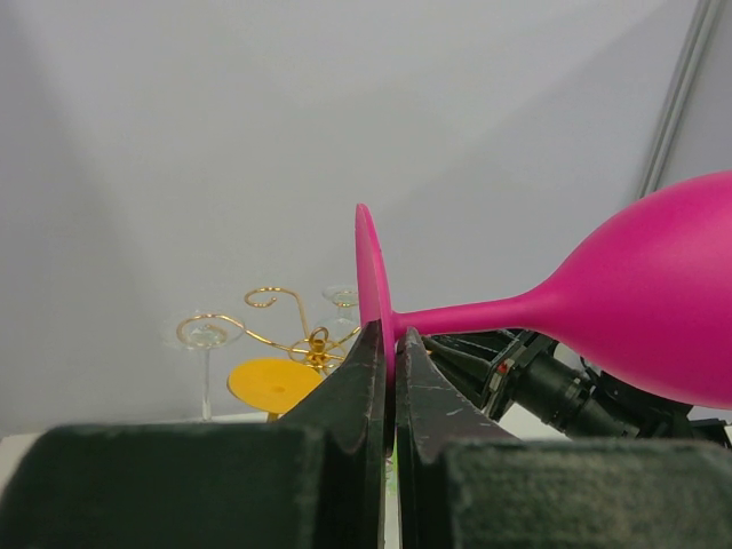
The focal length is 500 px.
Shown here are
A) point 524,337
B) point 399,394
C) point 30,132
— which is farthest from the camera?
point 30,132

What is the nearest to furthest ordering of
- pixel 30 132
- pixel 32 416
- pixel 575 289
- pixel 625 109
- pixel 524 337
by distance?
pixel 575 289, pixel 524 337, pixel 30 132, pixel 32 416, pixel 625 109

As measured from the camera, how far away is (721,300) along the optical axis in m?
0.127

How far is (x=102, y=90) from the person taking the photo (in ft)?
2.138

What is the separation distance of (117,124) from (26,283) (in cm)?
25.7

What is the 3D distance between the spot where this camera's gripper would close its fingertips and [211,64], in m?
0.651

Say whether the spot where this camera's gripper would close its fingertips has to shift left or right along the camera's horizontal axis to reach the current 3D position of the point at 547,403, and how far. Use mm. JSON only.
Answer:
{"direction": "right", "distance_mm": 157}

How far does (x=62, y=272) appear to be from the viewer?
2.347 feet

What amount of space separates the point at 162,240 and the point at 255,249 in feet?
0.447

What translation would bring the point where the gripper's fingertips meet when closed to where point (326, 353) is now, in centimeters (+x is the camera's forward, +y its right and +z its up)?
(33.6, -4.5, -5.8)

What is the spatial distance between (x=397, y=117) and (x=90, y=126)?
1.434 ft

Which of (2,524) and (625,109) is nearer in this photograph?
(2,524)

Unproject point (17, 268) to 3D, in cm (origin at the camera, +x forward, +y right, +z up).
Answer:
(69.5, -47.7, 0.9)

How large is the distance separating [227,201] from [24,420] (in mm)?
457

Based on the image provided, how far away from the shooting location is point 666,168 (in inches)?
38.93

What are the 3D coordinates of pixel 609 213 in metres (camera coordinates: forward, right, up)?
(1.025, 0.518, 0.130)

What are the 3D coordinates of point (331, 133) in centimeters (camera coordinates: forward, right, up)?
(76.9, -5.3, 21.9)

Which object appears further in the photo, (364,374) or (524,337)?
(524,337)

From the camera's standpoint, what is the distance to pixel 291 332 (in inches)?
34.46

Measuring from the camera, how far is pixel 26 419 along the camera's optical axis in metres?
0.776

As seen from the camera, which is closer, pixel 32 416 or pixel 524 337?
pixel 524 337

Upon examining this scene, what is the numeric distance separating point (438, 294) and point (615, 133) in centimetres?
47.7

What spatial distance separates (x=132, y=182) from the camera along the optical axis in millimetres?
703

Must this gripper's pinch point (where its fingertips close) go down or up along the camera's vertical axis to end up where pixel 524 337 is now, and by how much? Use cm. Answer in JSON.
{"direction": "down", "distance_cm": 4.2}

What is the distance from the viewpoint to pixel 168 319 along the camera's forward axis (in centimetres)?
79.4

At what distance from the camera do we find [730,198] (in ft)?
0.433

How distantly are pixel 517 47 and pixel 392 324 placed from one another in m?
0.823
